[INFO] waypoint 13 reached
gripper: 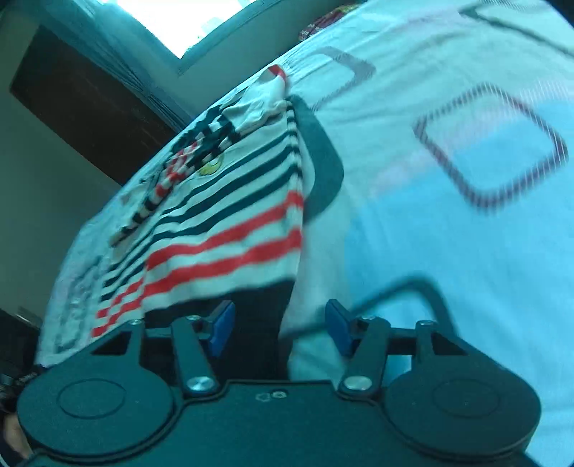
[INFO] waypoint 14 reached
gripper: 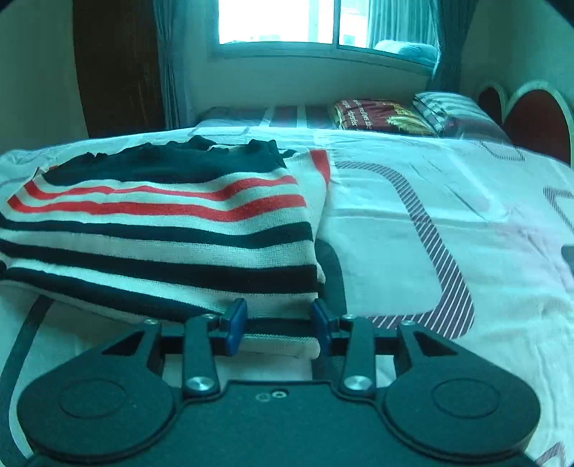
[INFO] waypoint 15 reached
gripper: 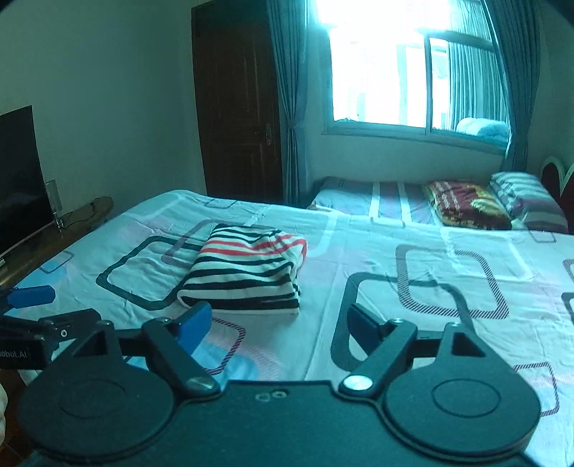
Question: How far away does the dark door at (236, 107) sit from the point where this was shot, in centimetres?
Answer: 215.5 centimeters

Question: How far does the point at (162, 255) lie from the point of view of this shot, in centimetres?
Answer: 64.5 centimeters

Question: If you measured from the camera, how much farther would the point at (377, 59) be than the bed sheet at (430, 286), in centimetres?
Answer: 120.7 centimeters

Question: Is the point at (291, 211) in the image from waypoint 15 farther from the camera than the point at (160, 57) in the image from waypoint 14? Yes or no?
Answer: no

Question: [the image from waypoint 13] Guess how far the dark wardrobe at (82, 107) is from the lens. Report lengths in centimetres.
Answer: 159.8 centimeters

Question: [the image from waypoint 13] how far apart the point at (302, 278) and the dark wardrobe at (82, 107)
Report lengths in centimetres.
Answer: 255.9 centimeters

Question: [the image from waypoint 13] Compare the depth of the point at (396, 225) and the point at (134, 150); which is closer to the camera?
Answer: the point at (396, 225)

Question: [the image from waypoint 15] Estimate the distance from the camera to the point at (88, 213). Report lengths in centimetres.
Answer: 134.3 centimeters

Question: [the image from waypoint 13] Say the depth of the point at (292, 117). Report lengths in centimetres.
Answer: 31.7 centimeters

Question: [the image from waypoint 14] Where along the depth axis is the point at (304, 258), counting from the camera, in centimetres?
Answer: 17.5 centimeters

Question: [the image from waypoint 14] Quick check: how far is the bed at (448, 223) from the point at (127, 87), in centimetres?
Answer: 225.5 centimeters

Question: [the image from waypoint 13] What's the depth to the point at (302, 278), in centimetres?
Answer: 19.4 centimeters

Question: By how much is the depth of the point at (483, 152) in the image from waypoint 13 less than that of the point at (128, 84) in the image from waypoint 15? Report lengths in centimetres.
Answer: 142.6 centimeters

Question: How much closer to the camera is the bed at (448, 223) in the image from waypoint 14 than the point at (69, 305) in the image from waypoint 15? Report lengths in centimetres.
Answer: 20.7 centimeters

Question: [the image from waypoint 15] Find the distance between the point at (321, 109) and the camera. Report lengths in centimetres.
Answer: 196.6 centimeters

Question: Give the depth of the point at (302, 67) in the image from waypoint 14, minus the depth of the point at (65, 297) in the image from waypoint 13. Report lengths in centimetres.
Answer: 85.2 centimeters

